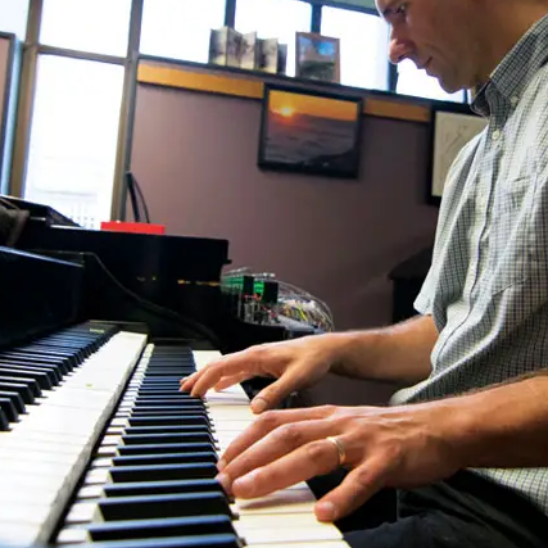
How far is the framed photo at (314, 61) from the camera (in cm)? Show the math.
Edges: (317, 33), (317, 81)
Real size ≈ 28.8 cm
Apparent size = 81 - 33 = 48 px
Focal length ≈ 640 px
Depth = focal length × real size / apparent size = 640 × 28.8 / 48 = 384.0 cm
